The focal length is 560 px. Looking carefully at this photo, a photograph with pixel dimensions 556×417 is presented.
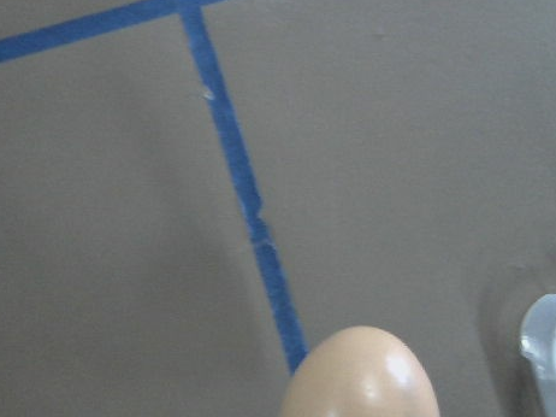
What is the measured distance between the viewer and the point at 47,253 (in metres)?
0.247

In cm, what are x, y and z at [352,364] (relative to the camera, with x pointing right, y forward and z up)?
(1.9, 14.8, -4.1)

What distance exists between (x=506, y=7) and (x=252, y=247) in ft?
0.562

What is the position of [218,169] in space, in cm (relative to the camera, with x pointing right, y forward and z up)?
(-2.7, 25.4, 1.8)

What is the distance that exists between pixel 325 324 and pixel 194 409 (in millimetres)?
67

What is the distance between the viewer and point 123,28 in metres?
0.256

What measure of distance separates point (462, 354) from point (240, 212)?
12.1 centimetres

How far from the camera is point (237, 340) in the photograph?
0.249m

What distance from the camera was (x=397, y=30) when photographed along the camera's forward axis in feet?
0.866

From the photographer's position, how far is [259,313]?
9.86 inches

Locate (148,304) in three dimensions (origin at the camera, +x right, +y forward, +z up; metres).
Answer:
(-0.056, 0.248, -0.041)

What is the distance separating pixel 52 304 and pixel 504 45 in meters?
0.240

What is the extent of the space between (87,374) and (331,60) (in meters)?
0.176

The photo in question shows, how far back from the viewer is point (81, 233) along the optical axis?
0.249 m

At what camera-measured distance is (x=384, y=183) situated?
0.258 meters

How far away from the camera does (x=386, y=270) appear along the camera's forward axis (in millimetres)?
255

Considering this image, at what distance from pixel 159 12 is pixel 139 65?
27 mm

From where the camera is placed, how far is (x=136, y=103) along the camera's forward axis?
0.834 feet
